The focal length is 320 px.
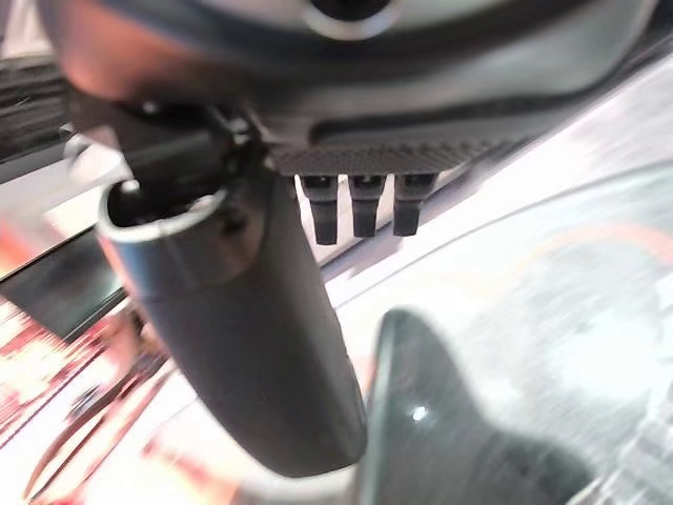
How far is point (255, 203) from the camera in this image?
0.057 m

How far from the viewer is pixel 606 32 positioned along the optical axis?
0.149ft

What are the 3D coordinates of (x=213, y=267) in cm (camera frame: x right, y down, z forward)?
(-2.0, 0.1, 5.4)

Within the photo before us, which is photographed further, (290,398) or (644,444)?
(644,444)

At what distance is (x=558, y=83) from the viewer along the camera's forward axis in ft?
0.166

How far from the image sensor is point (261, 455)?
0.081 m

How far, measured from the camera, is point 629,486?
10.2 centimetres

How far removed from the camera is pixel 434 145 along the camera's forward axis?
0.061 meters

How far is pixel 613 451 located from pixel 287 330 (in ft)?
0.428

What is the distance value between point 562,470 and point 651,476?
28mm

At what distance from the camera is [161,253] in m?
0.051

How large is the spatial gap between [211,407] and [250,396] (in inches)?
0.40

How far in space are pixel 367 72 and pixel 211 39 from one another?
0.87 inches

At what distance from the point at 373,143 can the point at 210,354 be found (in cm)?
5.1

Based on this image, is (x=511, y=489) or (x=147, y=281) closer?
(x=147, y=281)

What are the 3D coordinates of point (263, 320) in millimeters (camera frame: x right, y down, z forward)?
(-14, 11, 61)

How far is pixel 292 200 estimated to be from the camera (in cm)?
6.6

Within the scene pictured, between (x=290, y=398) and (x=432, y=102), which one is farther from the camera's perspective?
(x=290, y=398)

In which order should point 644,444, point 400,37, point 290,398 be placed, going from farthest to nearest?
1. point 644,444
2. point 290,398
3. point 400,37

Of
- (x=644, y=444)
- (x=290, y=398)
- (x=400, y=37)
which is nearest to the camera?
(x=400, y=37)

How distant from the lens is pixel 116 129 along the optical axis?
0.051m

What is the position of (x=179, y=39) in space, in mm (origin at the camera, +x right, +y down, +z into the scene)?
(-21, -31, 44)

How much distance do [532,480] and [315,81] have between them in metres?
0.160
